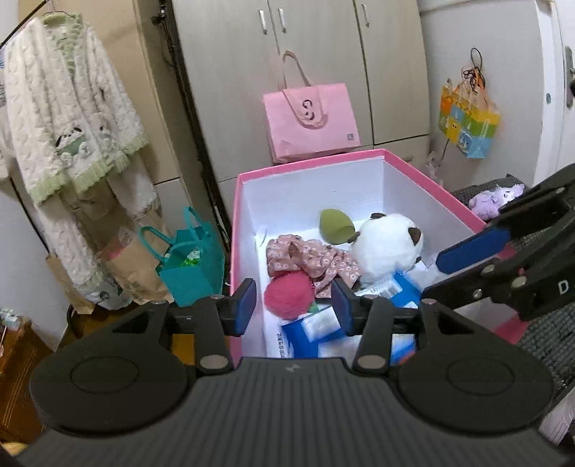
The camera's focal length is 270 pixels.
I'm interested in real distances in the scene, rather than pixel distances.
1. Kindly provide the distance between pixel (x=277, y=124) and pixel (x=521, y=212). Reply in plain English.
They're about 856 mm apart.
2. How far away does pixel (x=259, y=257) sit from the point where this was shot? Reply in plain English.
Looks like 353 mm.
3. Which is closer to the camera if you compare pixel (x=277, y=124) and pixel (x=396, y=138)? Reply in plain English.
pixel (x=277, y=124)
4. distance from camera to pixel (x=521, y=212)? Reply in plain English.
Looks like 130 mm.
